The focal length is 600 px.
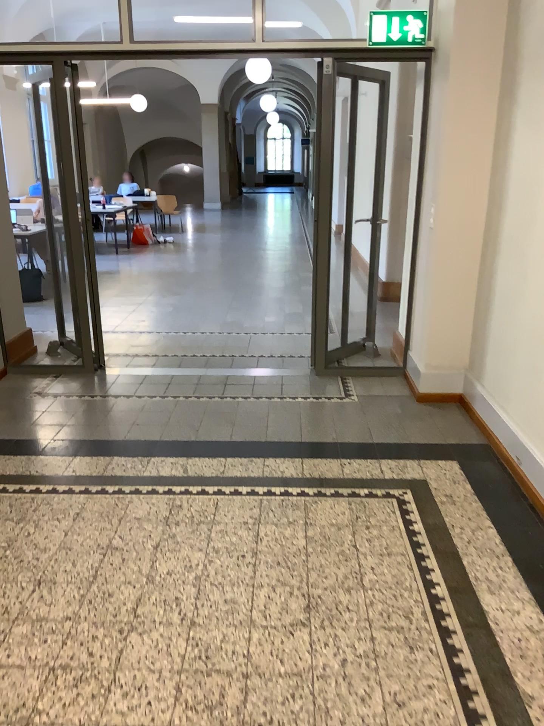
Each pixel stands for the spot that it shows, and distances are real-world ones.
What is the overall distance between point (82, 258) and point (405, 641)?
364cm

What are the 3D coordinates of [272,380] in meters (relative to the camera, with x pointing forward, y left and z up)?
(4.29, -0.01, -0.18)

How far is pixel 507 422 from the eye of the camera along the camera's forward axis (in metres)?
3.15

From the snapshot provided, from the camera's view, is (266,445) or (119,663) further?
(266,445)

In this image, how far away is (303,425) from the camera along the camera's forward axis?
357 centimetres

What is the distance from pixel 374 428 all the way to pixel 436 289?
966 millimetres

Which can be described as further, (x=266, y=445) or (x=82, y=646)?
(x=266, y=445)

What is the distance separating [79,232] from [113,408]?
4.90ft

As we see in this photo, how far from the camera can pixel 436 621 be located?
6.76 ft

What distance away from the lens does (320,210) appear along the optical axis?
161 inches

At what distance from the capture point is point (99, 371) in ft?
14.5

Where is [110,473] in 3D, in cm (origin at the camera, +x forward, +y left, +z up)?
(304, 81, -60)

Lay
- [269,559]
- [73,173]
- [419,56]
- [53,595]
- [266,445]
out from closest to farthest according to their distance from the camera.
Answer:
[53,595] → [269,559] → [266,445] → [419,56] → [73,173]

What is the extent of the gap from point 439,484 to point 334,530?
0.65m

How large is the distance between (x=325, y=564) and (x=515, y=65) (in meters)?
2.62

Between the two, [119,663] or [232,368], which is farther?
[232,368]

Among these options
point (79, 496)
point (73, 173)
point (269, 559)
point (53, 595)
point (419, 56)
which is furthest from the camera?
point (73, 173)

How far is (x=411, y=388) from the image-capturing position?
13.5ft

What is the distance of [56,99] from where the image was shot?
3.98 meters

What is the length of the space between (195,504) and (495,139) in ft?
8.36

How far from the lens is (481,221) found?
358cm

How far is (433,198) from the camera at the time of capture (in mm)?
3701

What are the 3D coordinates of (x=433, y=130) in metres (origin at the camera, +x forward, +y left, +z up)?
(3.66, -0.99, 1.36)
